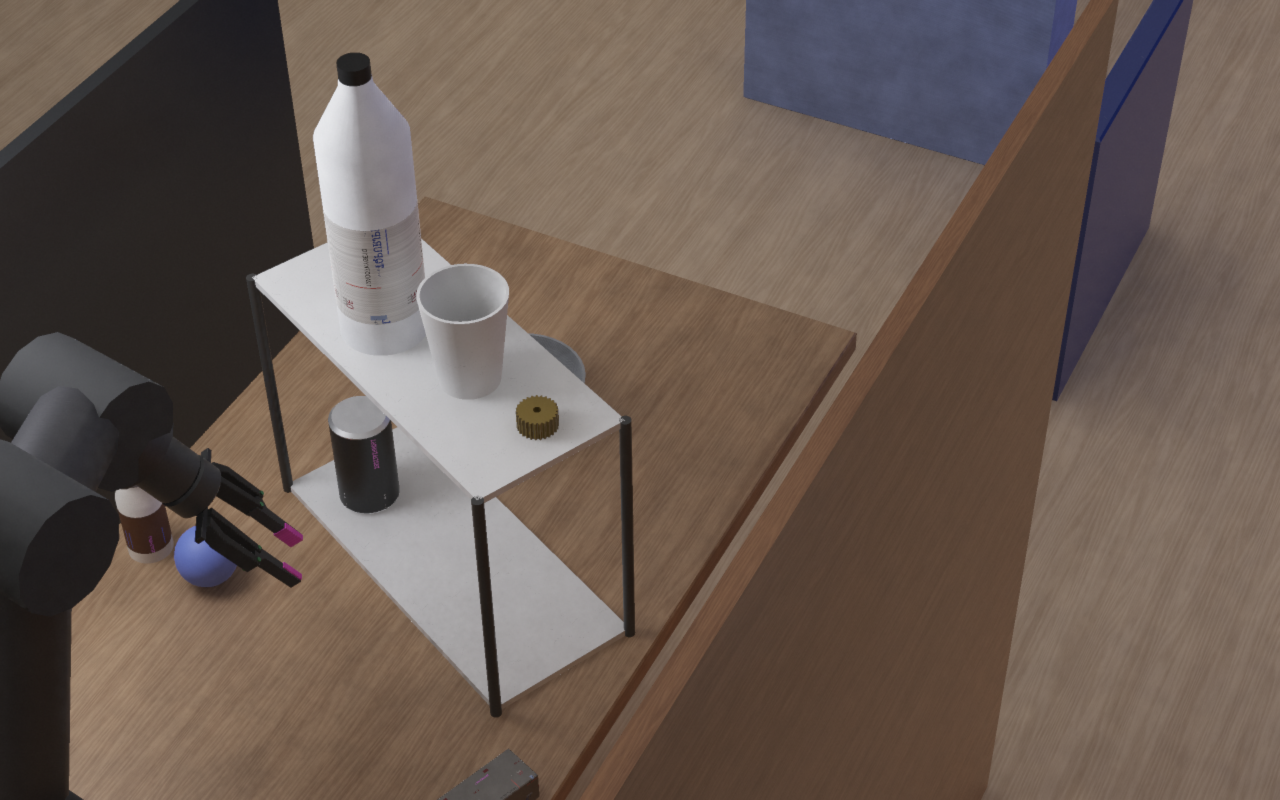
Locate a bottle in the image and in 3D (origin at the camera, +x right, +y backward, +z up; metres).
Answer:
[144,525], at (-0.522, -2.268, -0.132)

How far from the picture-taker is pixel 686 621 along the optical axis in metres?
3.24

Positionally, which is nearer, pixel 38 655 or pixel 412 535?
pixel 38 655

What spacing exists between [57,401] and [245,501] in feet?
0.86

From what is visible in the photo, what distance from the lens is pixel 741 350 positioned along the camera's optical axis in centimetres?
254.6

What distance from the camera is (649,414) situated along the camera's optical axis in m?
2.47

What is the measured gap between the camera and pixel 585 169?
4059mm

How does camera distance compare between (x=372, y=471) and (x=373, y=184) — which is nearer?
(x=373, y=184)

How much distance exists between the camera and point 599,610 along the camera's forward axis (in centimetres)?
224.2

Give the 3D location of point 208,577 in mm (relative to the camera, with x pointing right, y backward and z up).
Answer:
(-450, -2245, -185)

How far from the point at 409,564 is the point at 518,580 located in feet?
0.39

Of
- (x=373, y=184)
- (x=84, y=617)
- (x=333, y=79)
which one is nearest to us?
(x=373, y=184)

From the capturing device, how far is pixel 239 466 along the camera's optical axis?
2.41 m

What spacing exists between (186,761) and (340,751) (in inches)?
5.93

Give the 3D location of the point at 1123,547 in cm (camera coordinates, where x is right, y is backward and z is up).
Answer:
(75.0, -334.4, -22.9)

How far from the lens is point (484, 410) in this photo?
2.03m

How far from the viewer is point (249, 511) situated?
2.09 metres

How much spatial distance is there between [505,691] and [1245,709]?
1392 millimetres

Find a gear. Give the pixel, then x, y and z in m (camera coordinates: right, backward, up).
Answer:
(537,417), at (-0.095, -1.994, -0.016)
